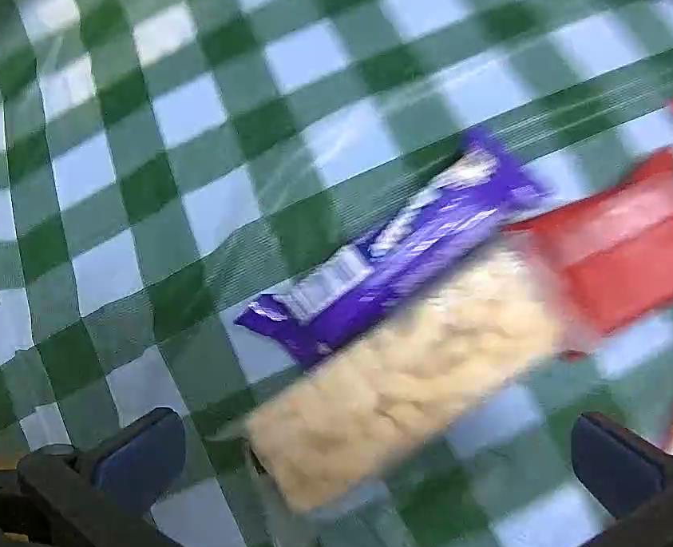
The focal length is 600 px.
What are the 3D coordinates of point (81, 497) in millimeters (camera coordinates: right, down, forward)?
(-38, 33, 78)

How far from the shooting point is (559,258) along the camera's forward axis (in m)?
0.177

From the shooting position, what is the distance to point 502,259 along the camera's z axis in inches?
6.75

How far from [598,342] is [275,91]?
14.9 centimetres

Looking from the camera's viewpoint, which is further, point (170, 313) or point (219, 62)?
point (219, 62)

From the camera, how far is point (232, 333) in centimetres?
19.6

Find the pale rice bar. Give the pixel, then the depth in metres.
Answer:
(406, 378), 0.158 metres

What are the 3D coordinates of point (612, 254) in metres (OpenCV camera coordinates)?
(0.087, -0.006, 0.174)

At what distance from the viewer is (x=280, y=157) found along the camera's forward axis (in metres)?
0.212

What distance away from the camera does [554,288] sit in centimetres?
17.2

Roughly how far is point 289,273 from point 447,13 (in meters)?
0.122

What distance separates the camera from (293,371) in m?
0.188

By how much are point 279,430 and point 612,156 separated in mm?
143

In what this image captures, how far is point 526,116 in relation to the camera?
0.199 m

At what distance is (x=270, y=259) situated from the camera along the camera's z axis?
0.660 ft

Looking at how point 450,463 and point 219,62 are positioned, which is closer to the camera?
point 450,463

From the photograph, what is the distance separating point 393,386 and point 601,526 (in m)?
0.078

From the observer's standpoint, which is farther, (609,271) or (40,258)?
(40,258)
